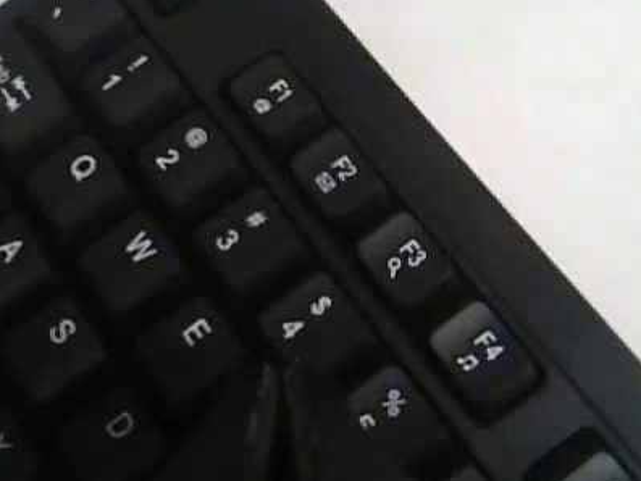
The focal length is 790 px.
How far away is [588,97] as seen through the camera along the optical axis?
15.7 cm

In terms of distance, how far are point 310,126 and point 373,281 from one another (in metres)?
0.030

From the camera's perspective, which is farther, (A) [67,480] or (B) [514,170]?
(B) [514,170]

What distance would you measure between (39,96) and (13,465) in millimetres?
67

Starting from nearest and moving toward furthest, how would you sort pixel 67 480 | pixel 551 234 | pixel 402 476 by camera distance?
1. pixel 402 476
2. pixel 67 480
3. pixel 551 234

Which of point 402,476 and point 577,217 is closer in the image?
point 402,476

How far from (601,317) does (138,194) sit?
0.268 ft

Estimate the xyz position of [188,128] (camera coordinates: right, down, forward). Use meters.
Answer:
(-0.024, -0.020, 0.144)

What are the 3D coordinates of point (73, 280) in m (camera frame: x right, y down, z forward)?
(-0.044, 0.007, 0.138)

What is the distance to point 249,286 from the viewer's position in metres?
0.135

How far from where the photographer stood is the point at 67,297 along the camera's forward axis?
13.7 cm

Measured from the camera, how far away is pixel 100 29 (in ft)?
0.492

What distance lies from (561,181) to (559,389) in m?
0.042

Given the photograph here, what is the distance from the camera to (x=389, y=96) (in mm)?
145

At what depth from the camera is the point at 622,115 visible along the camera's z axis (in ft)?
0.509

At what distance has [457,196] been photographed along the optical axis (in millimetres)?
140

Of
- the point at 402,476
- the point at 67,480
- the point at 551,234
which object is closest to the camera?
the point at 402,476

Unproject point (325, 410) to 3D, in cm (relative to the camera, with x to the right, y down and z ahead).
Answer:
(0.1, 2.1, 9.8)

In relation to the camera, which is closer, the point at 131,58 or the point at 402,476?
the point at 402,476

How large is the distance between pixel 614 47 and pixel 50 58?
0.108 metres

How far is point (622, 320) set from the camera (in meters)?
0.145

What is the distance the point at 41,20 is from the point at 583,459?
124 mm

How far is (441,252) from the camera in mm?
136
